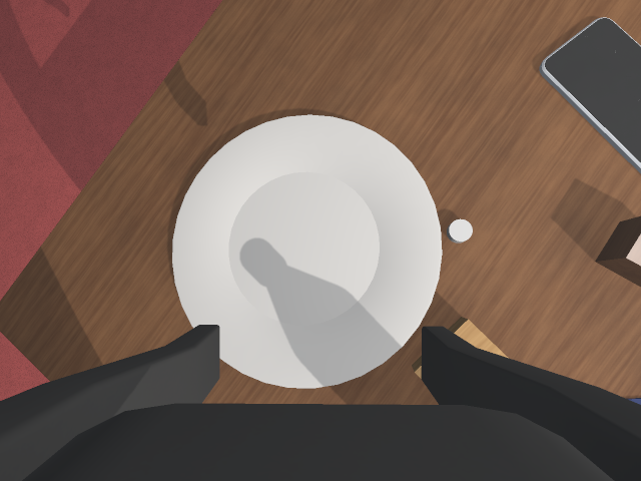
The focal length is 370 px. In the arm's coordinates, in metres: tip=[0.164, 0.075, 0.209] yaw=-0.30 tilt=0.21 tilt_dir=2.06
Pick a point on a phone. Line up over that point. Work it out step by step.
Phone: pixel (602, 83)
Where the gripper would land: (353, 315)
Error right in the picture ≈ 0.221 m
Error up in the picture ≈ 0.205 m
Picture right, in the arm's axes = (cos(yaw), sin(yaw)) = (cos(-0.30), sin(-0.30)) = (0.955, -0.296)
Picture up, in the arm's axes = (-sin(yaw), cos(yaw)) = (0.296, 0.955)
Move = error right * picture right + error up * picture up = 0.221 * (0.955, -0.296) + 0.205 * (0.296, 0.955) = (0.272, 0.130) m
Goal = tip + move = (0.164, 0.075) + (0.272, 0.130) = (0.436, 0.205) m
Distance to move = sqrt(0.272^2 + 0.130^2) = 0.301 m
Lined up before moving (within 0.02 m)? 0.301 >= 0.02, so no
